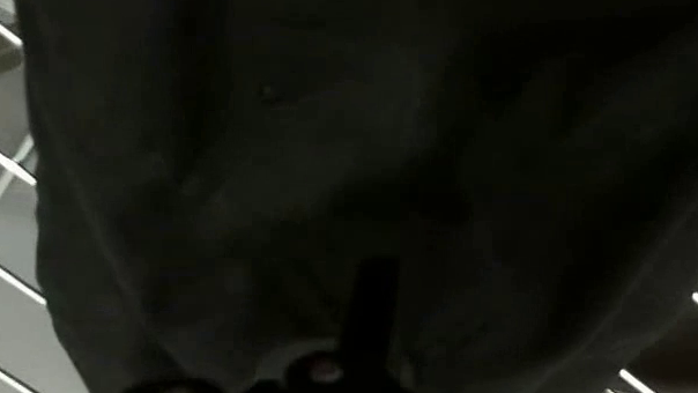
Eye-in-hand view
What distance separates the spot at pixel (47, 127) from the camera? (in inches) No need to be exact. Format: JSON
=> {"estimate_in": 8}
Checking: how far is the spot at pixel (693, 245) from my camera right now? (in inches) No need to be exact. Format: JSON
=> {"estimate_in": 7}
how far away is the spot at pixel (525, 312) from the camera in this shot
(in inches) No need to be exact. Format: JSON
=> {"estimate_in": 7}
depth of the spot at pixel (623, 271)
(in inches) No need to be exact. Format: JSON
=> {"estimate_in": 7}
